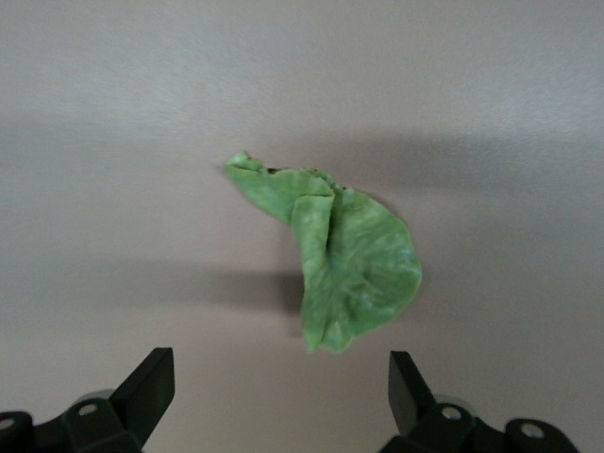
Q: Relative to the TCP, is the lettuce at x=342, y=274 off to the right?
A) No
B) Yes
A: B) Yes
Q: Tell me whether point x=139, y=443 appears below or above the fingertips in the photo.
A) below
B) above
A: A) below
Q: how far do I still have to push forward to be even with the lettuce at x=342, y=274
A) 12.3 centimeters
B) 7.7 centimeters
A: B) 7.7 centimeters
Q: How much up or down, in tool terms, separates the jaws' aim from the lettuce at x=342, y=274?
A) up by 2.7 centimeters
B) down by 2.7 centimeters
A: A) up by 2.7 centimeters
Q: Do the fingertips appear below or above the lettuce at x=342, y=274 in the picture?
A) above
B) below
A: B) below
